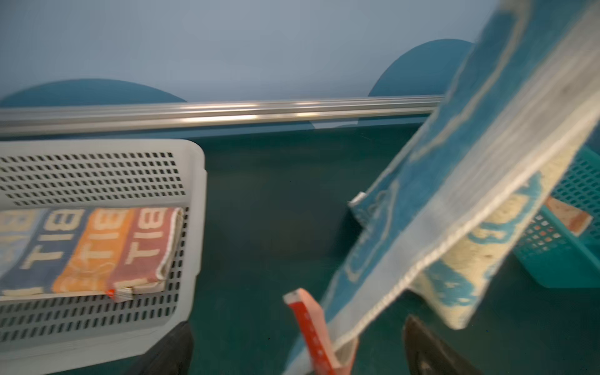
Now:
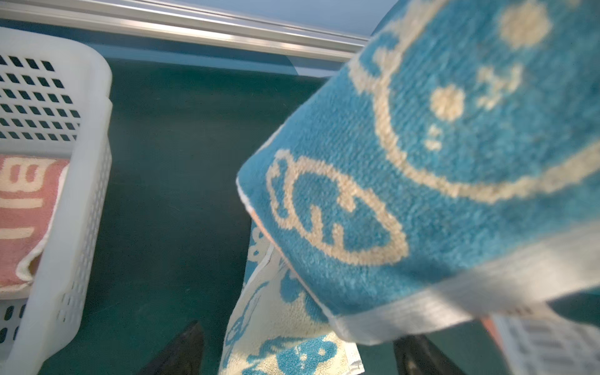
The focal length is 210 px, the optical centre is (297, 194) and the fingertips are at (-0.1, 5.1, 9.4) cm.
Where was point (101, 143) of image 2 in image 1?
[204, 195]
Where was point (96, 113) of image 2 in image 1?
[199, 178]
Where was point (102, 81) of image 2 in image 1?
[200, 159]
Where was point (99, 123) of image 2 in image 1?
[202, 184]
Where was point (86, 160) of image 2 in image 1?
[197, 205]
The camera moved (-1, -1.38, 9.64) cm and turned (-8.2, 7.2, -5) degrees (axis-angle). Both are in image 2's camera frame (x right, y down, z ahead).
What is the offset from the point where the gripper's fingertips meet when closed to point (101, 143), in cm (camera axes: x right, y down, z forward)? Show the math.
Match in image 1: (204, 195)
Lens distortion: small
Corrected for the turn = (204, 195) rotated by (8.2, -7.2, 5) degrees = (171, 154)
Parallax in x = 171 - 101 = 70 px
Pixels from centre = 171 - 297 = -126 px
Depth = (focal length * move right - pixels from centre * move ahead) / parallax = (210 * (-1) - (-126) * 9.64) / 70 = (-210 - (-1214.64)) / 70 = 1004.64 / 70 = 14.4 cm
Right of the camera ≈ -13.5 cm
Down from the camera ≈ -3.3 cm
Offset = (right, down, depth) - fingertips = (-13.5, -3.3, 14.4) - (-0.1, 5.1, 9.4) = (-13.4, -8.4, 5.0) cm
Would the fingertips close on that exact spot? no
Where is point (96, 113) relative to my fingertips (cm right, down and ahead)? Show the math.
Match in image 1: (199, 178)
Lens distortion: small
Corrected for the turn = (199, 178) rotated by (8.2, -7.2, 5) degrees = (165, 134)
Parallax in x = 165 - 96 = 69 px
Pixels from centre = 165 - 297 = -132 px
Depth = (focal length * move right - pixels from centre * move ahead) / parallax = (210 * (-1) - (-132) * 9.64) / 69 = (-210 - (-1272.48)) / 69 = 1062.48 / 69 = 15.4 cm
Right of the camera ≈ -14.8 cm
Down from the camera ≈ -5.6 cm
Offset = (right, down, depth) - fingertips = (-14.8, -5.6, 15.4) - (-0.1, 5.1, 9.4) = (-14.7, -10.7, 6.0) cm
Would the fingertips close on that exact spot? no
